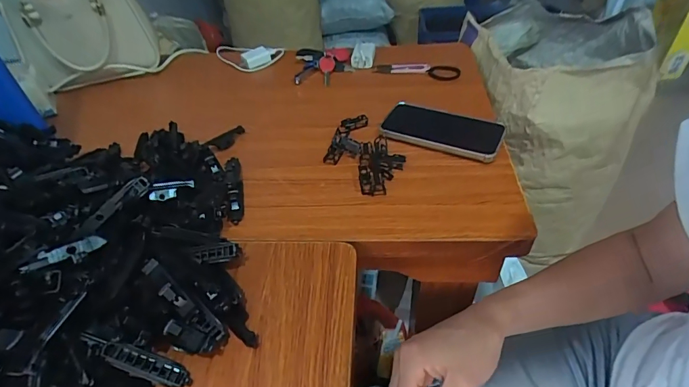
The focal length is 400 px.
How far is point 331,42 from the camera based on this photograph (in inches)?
82.05

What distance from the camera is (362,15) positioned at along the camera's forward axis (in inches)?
74.19

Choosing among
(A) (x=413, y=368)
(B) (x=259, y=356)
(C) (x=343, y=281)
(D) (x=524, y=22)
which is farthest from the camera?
(D) (x=524, y=22)

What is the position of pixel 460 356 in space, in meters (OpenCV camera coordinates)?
(0.086, 0.120, 0.294)

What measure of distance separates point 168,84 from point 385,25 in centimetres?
143.4

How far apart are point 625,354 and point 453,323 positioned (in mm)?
223

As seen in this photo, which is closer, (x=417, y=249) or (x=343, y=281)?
(x=343, y=281)

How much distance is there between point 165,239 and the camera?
402 millimetres

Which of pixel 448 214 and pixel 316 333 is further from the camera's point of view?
pixel 448 214

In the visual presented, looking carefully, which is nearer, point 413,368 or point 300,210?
point 413,368

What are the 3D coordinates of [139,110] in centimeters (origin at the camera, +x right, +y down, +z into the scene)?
(-36.8, -14.9, 71.7)

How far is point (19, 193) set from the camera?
44.1 cm

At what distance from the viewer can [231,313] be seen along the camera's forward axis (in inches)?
14.54

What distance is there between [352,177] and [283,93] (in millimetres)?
254

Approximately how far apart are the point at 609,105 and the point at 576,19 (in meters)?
0.231

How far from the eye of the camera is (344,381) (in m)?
0.344

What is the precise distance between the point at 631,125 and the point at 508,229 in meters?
0.415

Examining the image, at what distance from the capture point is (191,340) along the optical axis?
353 mm

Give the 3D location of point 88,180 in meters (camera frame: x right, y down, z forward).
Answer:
(-0.311, -0.015, 0.483)

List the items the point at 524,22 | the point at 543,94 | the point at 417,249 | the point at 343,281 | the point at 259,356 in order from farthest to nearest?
the point at 524,22, the point at 543,94, the point at 417,249, the point at 343,281, the point at 259,356

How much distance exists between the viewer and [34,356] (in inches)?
11.27

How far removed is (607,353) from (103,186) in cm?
59.7

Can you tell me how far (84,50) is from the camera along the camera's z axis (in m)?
0.700
